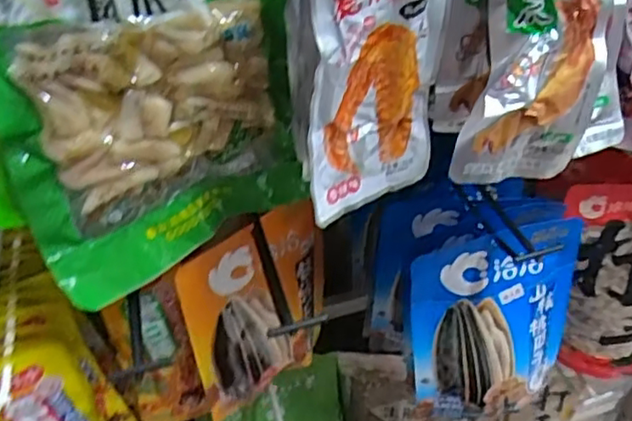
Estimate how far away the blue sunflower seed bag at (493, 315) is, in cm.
55.6
